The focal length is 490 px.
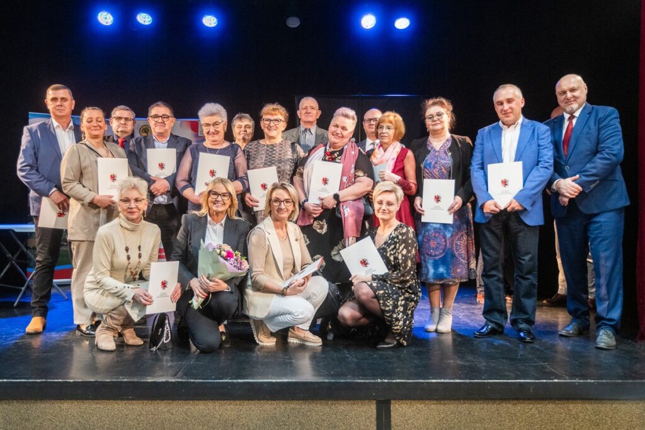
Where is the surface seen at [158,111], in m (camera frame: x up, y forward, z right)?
(0.80, 3.78, -1.26)

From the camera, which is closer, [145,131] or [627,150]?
[627,150]

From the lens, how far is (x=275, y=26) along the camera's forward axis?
6.32 m

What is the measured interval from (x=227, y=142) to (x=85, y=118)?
1.04 metres

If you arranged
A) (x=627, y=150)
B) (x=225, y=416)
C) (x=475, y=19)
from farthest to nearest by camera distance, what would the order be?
(x=475, y=19) → (x=627, y=150) → (x=225, y=416)

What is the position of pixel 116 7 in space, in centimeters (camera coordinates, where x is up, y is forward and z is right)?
(251, 592, -248)

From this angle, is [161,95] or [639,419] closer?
[639,419]

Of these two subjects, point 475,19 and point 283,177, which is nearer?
point 283,177

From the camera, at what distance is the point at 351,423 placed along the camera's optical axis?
2.53m

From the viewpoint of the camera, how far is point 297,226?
342cm

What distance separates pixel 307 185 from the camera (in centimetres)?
370

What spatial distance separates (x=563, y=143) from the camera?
3.47 m

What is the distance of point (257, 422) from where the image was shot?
99.8 inches

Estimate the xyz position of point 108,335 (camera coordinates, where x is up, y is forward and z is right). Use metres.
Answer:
(-0.79, 3.19, -1.40)

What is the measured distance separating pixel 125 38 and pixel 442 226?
16.2 feet

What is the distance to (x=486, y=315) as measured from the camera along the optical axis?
3.58 metres

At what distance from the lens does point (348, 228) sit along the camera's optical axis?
11.8ft

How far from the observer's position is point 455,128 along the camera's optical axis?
6.56 meters

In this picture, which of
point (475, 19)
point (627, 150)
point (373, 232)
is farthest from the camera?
point (475, 19)

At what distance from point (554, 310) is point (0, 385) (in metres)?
4.49

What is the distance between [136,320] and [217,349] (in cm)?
57

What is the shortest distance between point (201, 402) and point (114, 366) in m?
0.61

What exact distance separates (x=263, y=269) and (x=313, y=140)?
72.6 inches
